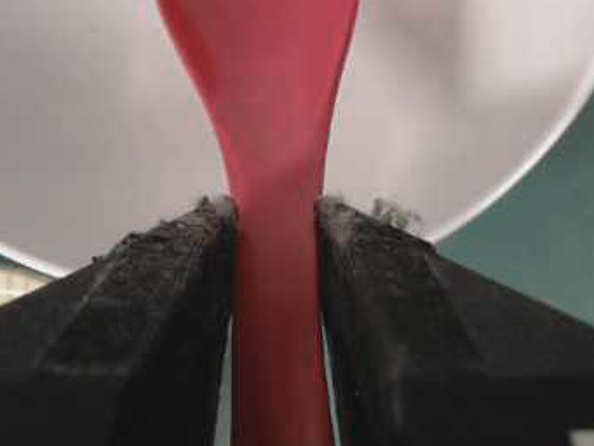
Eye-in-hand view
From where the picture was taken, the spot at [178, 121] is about 24.1 cm away.
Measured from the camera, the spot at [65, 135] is 23.0 cm away.
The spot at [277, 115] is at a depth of 17.1 cm.
